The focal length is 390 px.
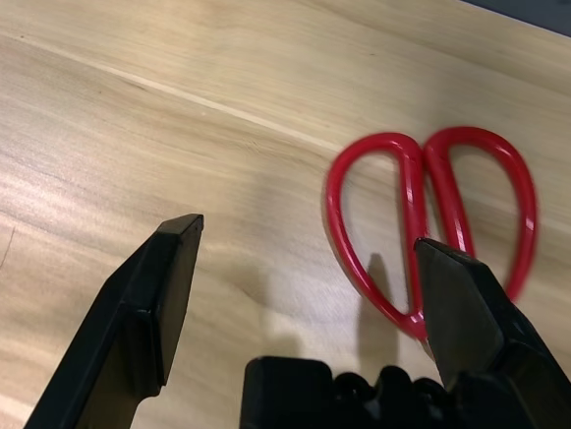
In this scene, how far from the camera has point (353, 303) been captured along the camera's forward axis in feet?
0.484

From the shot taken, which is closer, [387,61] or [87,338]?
[87,338]

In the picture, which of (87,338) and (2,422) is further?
(2,422)

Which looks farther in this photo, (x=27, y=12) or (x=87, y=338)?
(x=27, y=12)

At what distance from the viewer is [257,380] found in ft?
0.204

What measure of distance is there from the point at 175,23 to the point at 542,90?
16.7 cm

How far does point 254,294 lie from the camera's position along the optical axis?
151mm

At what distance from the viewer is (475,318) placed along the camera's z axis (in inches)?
3.39

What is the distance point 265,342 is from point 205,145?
0.280 ft

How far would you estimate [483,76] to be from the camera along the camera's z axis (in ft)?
0.551

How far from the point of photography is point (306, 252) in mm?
153

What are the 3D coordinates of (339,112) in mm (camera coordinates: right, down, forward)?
(23, -44, 167)

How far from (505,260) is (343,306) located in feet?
0.217

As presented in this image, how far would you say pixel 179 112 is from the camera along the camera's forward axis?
0.562 feet

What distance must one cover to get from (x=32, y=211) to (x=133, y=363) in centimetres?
11.6

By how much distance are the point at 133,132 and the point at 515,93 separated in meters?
0.166

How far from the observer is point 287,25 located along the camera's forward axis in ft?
0.589

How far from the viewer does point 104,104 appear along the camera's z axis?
0.174 m

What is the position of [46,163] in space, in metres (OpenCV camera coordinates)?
(-0.104, -0.022, 0.169)

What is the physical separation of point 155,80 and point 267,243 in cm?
9.1

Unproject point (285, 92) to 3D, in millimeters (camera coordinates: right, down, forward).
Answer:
(0, -53, 171)
